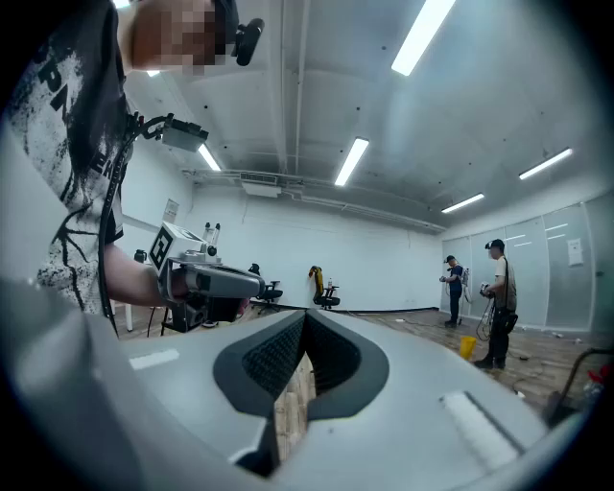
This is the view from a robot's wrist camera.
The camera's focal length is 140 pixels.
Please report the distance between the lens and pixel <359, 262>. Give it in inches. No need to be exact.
159 in

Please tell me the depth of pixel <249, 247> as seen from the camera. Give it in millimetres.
3874 mm

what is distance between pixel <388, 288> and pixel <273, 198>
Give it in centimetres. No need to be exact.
441 cm

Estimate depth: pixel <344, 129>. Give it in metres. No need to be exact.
2.46 m

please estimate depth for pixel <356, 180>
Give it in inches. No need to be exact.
161 in

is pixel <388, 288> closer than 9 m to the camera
yes

